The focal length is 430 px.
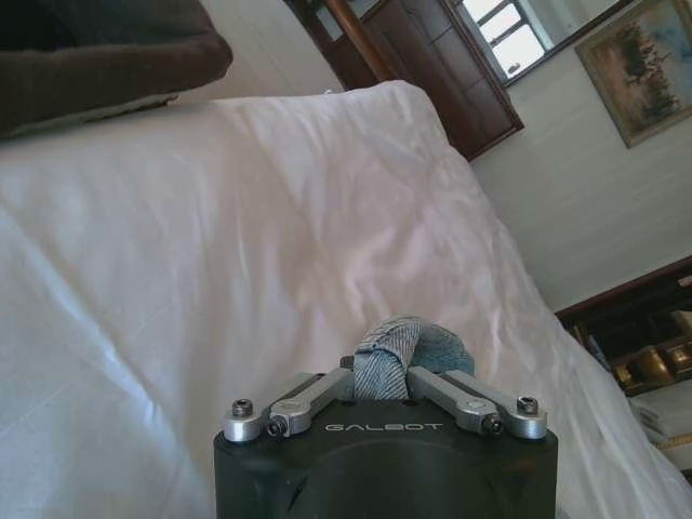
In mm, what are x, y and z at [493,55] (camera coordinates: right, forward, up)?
(989, 2873, 1423)

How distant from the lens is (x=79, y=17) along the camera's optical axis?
0.31 meters

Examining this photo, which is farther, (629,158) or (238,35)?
(629,158)

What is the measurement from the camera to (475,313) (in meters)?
0.63

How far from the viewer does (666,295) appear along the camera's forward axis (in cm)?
308.5

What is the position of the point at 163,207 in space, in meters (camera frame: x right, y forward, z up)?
(-0.091, 0.210, 0.029)

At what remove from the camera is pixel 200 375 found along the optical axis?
198 mm

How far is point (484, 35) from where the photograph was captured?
2834mm

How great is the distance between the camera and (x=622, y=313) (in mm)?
3232

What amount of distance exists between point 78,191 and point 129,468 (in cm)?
11.2

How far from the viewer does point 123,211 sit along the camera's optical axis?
0.19 meters

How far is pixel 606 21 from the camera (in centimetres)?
266.1

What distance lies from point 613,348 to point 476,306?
3.24 m

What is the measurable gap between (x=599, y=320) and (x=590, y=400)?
8.088 feet

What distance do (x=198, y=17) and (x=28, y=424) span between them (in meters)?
0.29

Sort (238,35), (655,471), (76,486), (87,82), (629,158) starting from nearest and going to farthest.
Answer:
(76,486) < (87,82) < (238,35) < (655,471) < (629,158)

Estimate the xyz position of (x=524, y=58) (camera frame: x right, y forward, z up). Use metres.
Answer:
(1.187, 2.835, 1.383)

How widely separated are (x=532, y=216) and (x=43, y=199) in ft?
11.43

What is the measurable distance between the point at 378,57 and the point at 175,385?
138.8 centimetres

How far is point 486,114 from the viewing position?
103.83 inches

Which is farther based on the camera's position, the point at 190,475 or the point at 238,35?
the point at 238,35

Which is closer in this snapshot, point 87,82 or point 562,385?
point 87,82

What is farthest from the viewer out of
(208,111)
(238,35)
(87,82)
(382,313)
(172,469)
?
(238,35)
